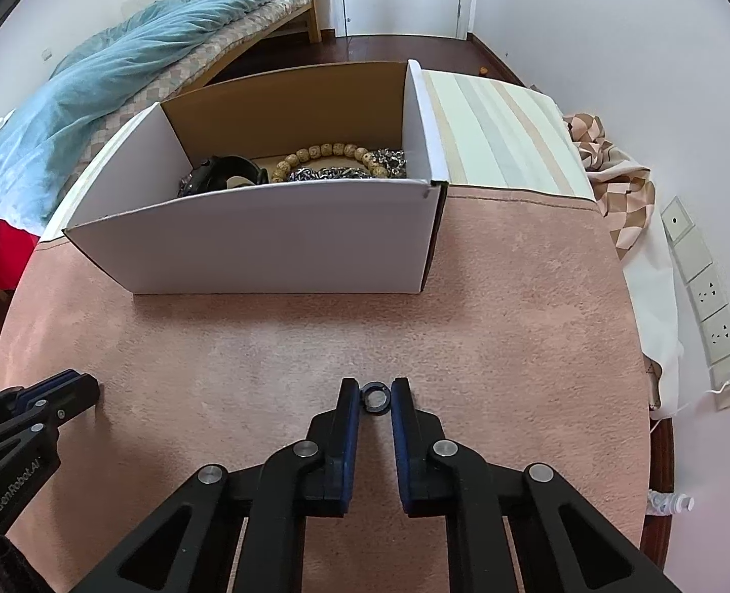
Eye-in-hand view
Input: Looking at this photo, what's the depth of pixel (365,351)?
Output: ~13.8 cm
Input: Depth to pixel (510,167), please.
Output: ~19.6 cm
Input: what depth is pixel (253,61) at
Output: ~150.6 cm
Input: Which has the lower depth value, pixel (625,205) or pixel (128,155)?
Output: pixel (128,155)
